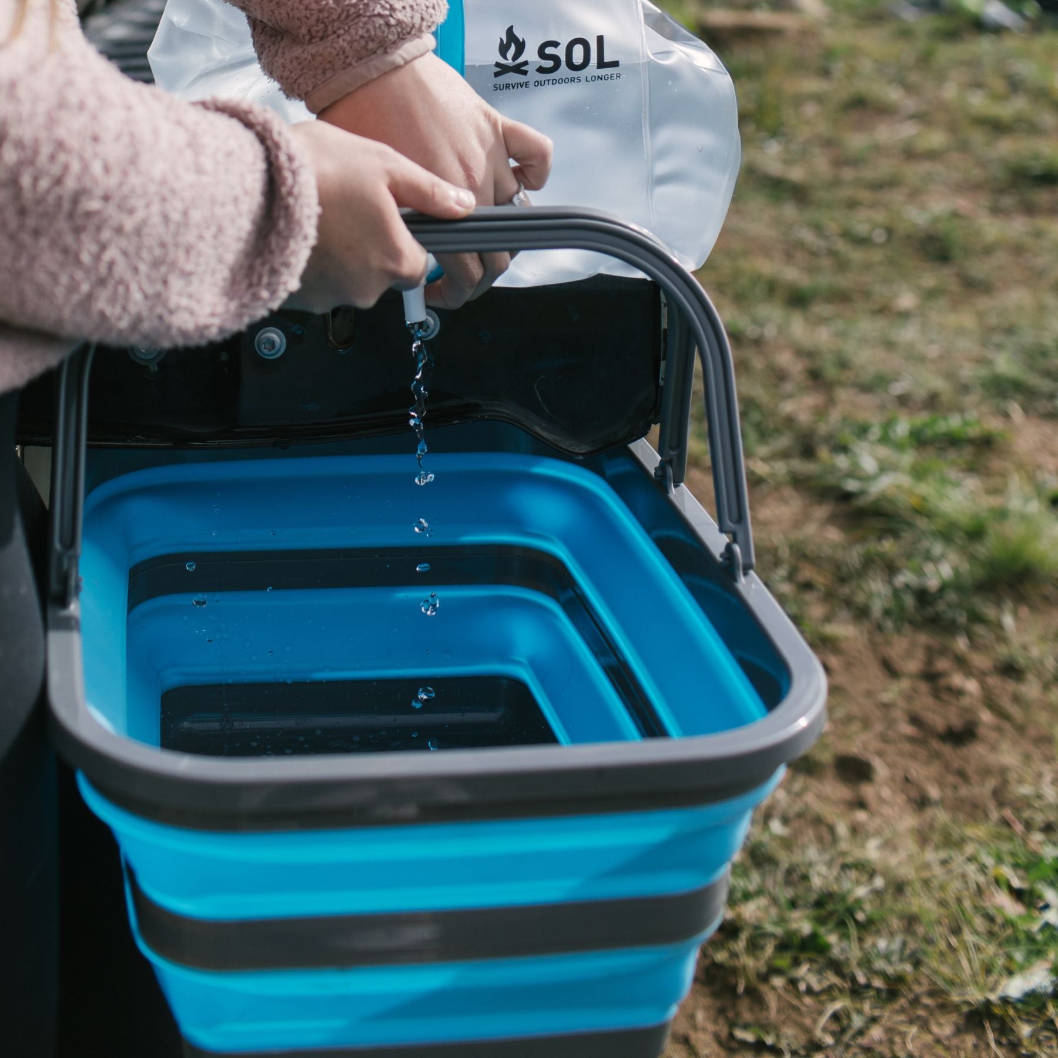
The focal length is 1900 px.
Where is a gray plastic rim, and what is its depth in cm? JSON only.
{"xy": [455, 769], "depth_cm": 62.1}
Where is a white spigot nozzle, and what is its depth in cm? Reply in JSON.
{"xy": [418, 297], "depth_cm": 75.9}
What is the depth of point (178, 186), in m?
0.612
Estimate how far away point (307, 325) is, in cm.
83.6
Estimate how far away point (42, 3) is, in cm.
65.9
